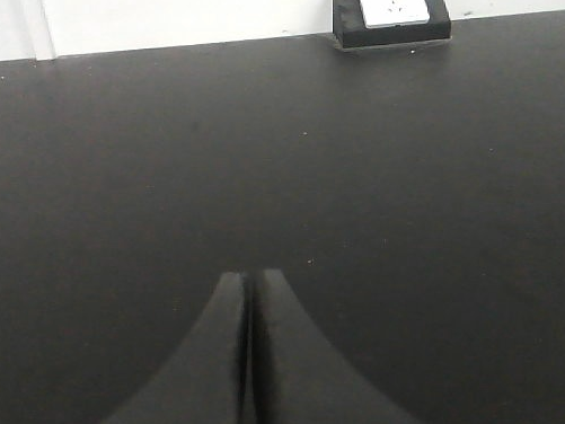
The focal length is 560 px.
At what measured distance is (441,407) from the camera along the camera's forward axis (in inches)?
10.88

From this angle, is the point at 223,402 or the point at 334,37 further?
the point at 334,37

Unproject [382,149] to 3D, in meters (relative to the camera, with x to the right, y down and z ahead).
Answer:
(0.089, -0.056, 0.499)

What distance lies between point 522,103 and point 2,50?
2.291 ft

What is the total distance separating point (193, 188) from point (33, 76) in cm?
40.5

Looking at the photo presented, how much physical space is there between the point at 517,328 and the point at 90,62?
2.143 ft

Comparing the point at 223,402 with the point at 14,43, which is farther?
the point at 14,43

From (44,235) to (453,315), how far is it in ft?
0.931

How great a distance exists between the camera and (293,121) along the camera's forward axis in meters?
0.559

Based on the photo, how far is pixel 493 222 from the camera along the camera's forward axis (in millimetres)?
399

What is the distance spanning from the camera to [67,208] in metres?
0.436

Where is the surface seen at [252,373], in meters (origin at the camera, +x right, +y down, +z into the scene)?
(-0.007, 0.034, 0.123)

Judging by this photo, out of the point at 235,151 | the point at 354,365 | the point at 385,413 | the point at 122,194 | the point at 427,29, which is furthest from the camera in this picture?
the point at 427,29

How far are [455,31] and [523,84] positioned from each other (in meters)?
0.215

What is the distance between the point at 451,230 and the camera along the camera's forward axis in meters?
0.393

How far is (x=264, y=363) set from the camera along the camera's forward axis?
9.6 centimetres

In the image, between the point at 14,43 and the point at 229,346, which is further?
the point at 14,43

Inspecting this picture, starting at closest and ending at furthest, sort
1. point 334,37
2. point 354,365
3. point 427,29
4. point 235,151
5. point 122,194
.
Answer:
point 354,365
point 122,194
point 235,151
point 427,29
point 334,37

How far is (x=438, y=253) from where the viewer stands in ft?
1.223

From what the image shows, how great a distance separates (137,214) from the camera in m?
0.427

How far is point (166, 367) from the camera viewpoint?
8.2 cm

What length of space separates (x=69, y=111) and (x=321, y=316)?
0.421m

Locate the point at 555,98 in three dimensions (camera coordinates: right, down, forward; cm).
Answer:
(27.2, -11.4, 57.3)
